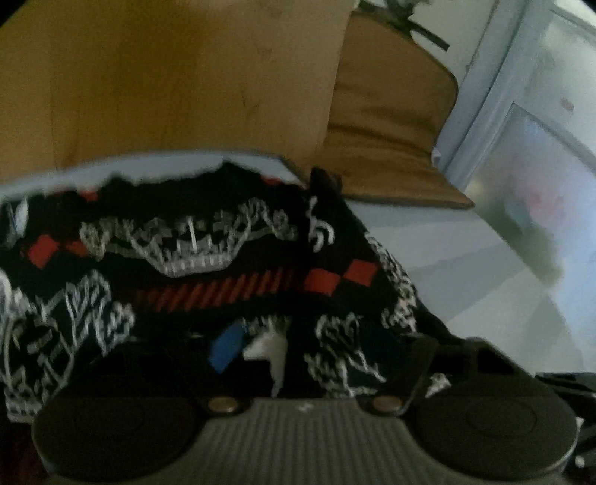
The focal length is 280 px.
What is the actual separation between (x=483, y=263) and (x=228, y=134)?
37.1 centimetres

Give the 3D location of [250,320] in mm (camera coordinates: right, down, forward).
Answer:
(-35, 40, 160)

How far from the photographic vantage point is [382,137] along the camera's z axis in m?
0.435

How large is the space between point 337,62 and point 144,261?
0.333 m

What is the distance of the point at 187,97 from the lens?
26.1cm

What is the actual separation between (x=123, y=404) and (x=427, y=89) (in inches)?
22.26

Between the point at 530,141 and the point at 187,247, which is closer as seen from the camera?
the point at 187,247

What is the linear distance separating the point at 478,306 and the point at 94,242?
0.346 meters

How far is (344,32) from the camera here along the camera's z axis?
276 millimetres

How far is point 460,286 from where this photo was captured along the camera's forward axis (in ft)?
0.856

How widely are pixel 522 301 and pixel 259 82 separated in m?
0.440

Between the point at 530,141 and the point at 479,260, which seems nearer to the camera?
the point at 479,260

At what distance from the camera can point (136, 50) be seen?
0.615 ft

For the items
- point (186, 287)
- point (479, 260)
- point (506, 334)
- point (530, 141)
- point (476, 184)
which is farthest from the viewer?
point (476, 184)

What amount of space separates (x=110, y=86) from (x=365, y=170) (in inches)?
13.92

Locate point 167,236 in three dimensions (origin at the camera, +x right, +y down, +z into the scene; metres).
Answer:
(-0.101, -0.012, 0.180)

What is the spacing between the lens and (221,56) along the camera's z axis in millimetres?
244

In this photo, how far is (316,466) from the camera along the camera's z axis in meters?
0.043

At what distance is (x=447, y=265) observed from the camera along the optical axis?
0.925 feet

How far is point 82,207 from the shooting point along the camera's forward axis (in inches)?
6.18

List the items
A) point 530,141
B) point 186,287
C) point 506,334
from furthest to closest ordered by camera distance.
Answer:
1. point 530,141
2. point 506,334
3. point 186,287

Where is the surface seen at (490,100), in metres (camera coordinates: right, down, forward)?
(0.395, -0.331, 0.434)

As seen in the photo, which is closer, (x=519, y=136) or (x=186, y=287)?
(x=186, y=287)
